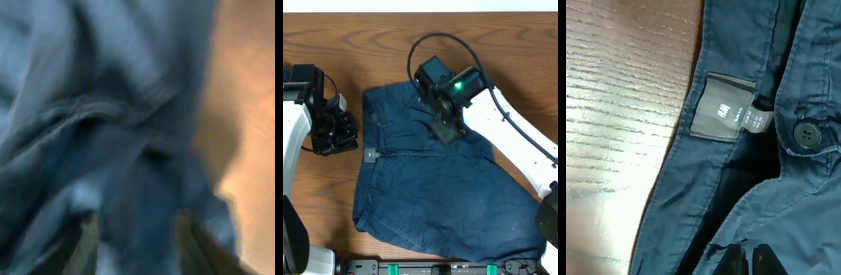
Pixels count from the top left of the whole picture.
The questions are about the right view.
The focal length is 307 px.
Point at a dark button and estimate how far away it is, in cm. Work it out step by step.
Location: (806, 137)
Opposite edges: (807, 121), (807, 148)
Size in pixels = 148 - 121 = 27 px
Physical size ≈ 1.6 cm
Distance = focal length * physical size / size in pixels = 307 * 1.6 / 27 = 18.2 cm
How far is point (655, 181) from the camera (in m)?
0.201
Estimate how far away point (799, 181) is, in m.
0.183
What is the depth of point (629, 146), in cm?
18.3
